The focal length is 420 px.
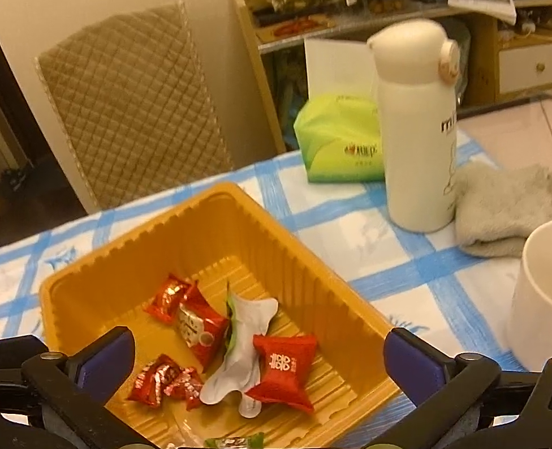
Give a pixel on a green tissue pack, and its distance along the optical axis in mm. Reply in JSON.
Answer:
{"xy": [340, 145], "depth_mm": 451}

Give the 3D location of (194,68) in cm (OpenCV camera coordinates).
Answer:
(-21.3, -41.1, 104.9)

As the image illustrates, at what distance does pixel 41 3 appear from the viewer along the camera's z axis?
103.1cm

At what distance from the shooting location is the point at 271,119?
988mm

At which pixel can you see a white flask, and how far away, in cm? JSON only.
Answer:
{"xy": [419, 134], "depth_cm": 32.8}

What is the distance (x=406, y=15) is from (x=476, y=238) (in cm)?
72.9

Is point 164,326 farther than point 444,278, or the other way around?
point 164,326

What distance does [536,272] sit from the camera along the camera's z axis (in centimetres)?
25.2

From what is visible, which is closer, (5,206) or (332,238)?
(332,238)

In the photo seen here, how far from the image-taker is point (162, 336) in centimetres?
37.0

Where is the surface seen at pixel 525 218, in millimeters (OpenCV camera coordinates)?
(224, -6, 332)

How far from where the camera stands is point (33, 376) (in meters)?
0.075

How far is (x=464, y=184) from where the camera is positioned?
0.389 m

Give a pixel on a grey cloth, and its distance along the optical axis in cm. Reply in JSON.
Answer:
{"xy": [504, 208], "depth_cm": 35.4}

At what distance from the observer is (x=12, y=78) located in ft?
8.524

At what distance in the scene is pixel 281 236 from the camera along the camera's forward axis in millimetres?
338

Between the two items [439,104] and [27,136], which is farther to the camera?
[27,136]

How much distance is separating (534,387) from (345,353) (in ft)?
0.725

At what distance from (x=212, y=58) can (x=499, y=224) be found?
1117 mm

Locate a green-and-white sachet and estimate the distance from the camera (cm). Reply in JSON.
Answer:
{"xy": [244, 338], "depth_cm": 31.6}

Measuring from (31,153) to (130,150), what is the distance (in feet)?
8.027

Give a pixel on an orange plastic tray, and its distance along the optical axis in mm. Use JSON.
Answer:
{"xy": [80, 286], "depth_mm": 374}
